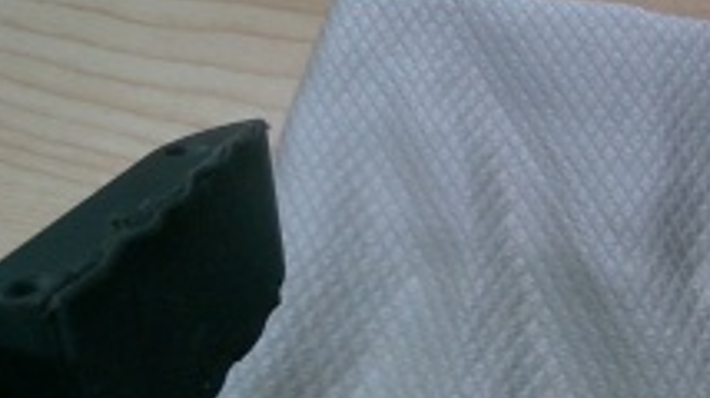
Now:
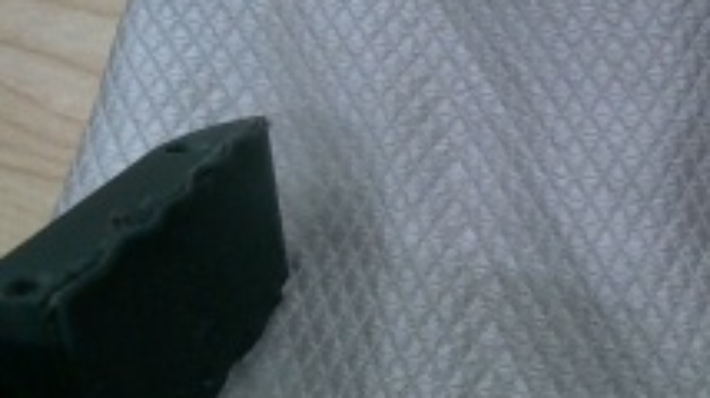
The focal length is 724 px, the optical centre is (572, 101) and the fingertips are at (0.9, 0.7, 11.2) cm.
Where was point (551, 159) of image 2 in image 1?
[575, 211]
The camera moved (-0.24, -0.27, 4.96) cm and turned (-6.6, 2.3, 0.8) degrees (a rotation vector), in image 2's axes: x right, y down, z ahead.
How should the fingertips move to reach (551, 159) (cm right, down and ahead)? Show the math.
In image 1: (575, 211)
Lens distortion: small
Corrected for the turn = (575, 211) rotated by (6.6, -2.3, -0.8) degrees = (547, 127)
Shift in y = 127 − 159 = -32 px
Pixels from centre = 127 − 101 = 26 px
Depth = (focal length × move down − pixels from centre × move ahead) ÷ shift = (724 × (-0.27) − 26 × 4.96) ÷ (-32) = (-195.48 − 128.96) ÷ (-32) = -324.44 ÷ (-32) = 10.1 cm
Right of the camera = (x − centre x) × depth ÷ focal length = (551 − 572) × 10.1 ÷ 724 = -0.3 cm
Down from the camera = (y − centre y) × depth ÷ focal length = (159 − 101) × 10.1 ÷ 724 = 0.8 cm
Offset = (right, down, depth) − fingertips = (-0.3, 0.8, 10.1) − (0.9, 0.7, 11.2) = (-1.2, 0.1, -1.1) cm
Would closing now pinch that exact spot? yes
